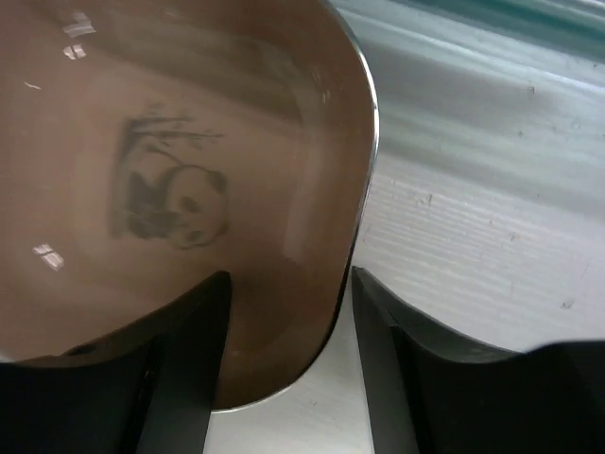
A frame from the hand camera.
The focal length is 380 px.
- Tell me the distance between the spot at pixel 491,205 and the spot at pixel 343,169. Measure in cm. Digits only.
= 5.7
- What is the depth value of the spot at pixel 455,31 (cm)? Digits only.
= 12.9
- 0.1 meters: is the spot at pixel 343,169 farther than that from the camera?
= Yes
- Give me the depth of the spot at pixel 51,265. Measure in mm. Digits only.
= 147
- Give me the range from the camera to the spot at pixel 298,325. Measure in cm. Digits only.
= 14.6
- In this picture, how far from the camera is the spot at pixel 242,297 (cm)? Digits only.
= 14.6
